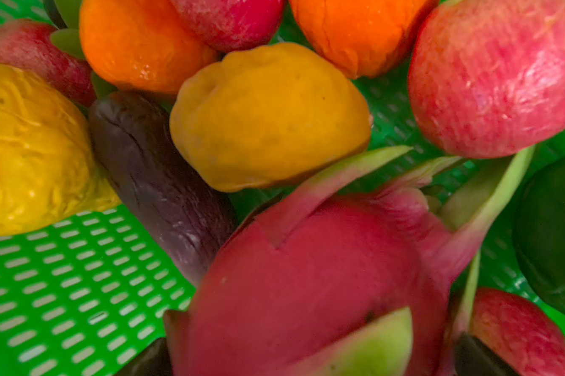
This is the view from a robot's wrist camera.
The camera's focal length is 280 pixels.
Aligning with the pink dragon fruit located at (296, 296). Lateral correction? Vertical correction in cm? Left 0.5 cm; up 2.8 cm
